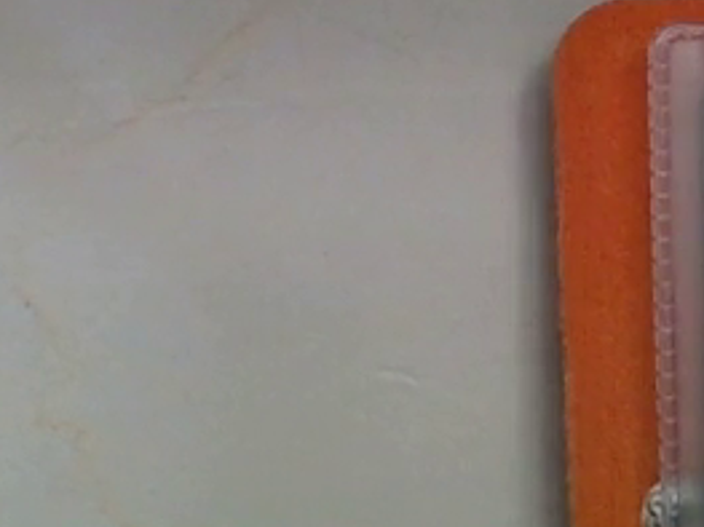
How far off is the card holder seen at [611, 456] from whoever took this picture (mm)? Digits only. 105
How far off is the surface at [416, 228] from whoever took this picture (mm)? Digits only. 107
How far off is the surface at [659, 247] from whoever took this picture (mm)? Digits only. 104
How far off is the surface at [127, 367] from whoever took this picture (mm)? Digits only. 102
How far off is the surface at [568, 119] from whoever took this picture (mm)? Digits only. 107
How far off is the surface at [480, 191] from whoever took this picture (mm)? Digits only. 108
